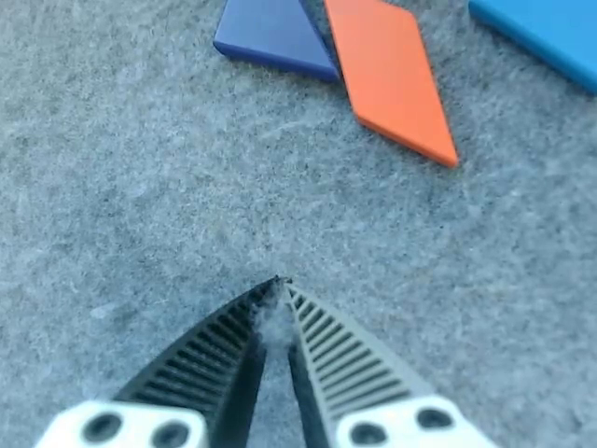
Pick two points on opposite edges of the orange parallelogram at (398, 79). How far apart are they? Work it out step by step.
Physical size ≈ 2.5 cm
Edge pixels: (349, 95), (431, 70)
Apparent size = √((431 − 349)² + (95 − 70)²) = 86 px
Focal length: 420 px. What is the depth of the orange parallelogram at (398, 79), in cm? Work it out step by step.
Depth = focal length × physical size ÷ apparent size = 420 × 2.5 ÷ 86 = 12.2 cm
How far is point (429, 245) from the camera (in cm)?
12.9
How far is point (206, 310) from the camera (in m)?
0.15
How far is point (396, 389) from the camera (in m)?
0.08
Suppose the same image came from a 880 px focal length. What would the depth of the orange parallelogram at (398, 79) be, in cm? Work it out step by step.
Depth = focal length × physical size ÷ apparent size = 880 × 2.5 ÷ 86 = 25.6 cm
